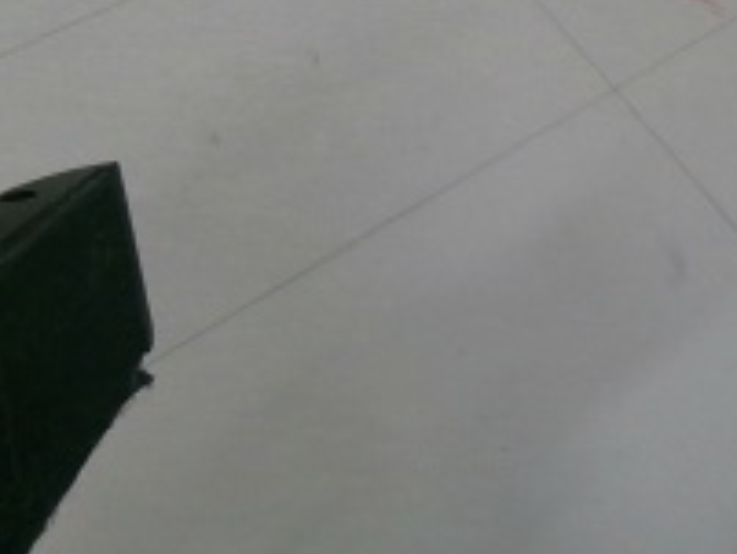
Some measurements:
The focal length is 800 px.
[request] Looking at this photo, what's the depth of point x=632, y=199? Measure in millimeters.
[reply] 188 mm
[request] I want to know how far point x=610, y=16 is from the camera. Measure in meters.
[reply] 0.209 m
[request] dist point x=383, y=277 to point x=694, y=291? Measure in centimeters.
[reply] 7.3 cm
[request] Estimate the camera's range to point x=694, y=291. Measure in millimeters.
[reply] 178 mm
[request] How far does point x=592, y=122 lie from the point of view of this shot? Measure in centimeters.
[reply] 19.7 cm
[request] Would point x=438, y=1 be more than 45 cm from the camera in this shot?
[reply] no
